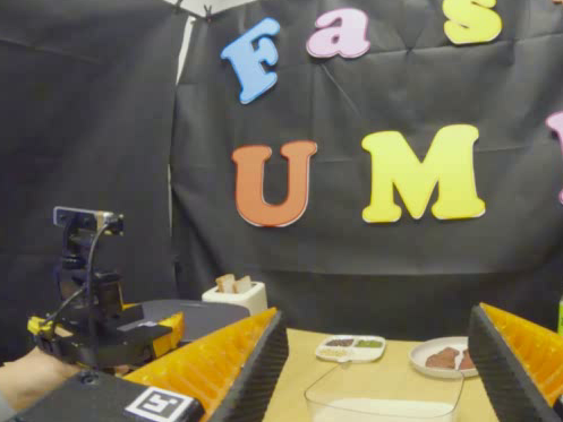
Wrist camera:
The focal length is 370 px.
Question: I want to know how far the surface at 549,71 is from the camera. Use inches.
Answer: The depth is 30.9 inches.

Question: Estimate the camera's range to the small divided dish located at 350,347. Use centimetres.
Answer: 84.7 centimetres or so.

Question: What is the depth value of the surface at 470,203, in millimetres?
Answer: Maybe 919 millimetres.

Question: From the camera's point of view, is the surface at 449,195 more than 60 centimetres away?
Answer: Yes

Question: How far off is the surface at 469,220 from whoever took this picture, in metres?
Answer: 0.920 metres.

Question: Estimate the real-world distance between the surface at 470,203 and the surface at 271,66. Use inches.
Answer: Roughly 35.7 inches in a straight line.

